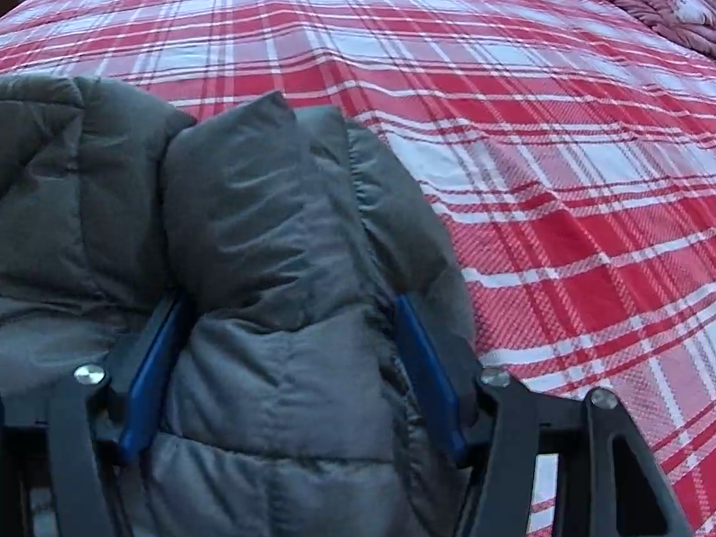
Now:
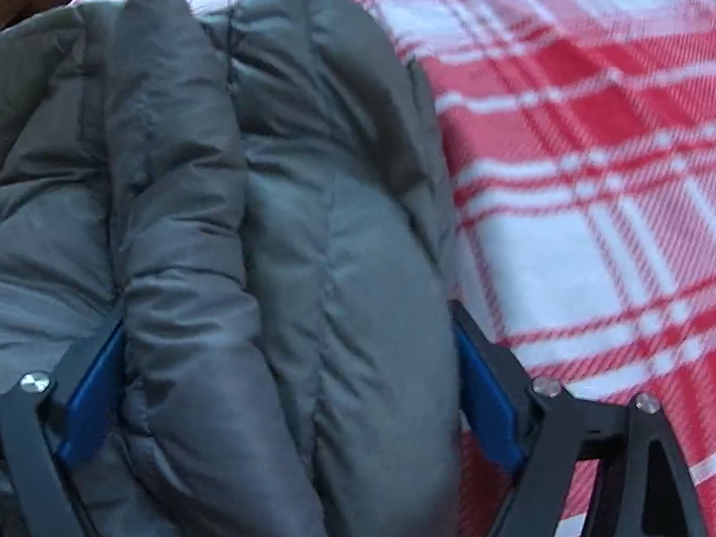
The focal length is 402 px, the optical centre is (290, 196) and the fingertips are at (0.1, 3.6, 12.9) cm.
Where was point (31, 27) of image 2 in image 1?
[7, 88]
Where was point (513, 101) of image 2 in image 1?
[517, 275]
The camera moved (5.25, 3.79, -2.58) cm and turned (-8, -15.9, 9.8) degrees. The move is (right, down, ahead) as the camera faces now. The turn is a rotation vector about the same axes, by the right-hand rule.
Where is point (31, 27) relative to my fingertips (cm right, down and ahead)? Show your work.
Same point in image 1: (7, 88)
Lens distortion: too large to triangulate
Depth: about 15.7 cm
Right of the camera: about -13.0 cm
Down from the camera: about -8.5 cm
From the fingertips = (right, down, depth) - fingertips = (-13.0, -8.5, 15.7) - (0.1, 3.6, 12.9) = (-13.1, -12.1, 2.8) cm
Between the fingers? no
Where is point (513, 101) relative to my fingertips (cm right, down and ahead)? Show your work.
Same point in image 1: (517, 275)
Lens distortion: large, but it mostly cancels out here
Without the rotation = (517, 275) rotated by (8, 15.9, -9.8) degrees = (700, 170)
Shift in x = 700 - 513 = 187 px
Pixels from centre = 700 - 290 = 410 px
Depth = (focal length * move right - pixels from centre * move ahead) / shift = (402 * 5.25 - 410 * (-2.58)) / 187 = (2110.5 - (-1057.8)) / 187 = 3168.3 / 187 = 16.9 cm
Right of the camera: about 10.7 cm
Down from the camera: about -4.7 cm
From the fingertips = (right, down, depth) - fingertips = (10.7, -4.7, 16.9) - (0.1, 3.6, 12.9) = (10.6, -8.3, 4.0) cm
Between the fingers? no
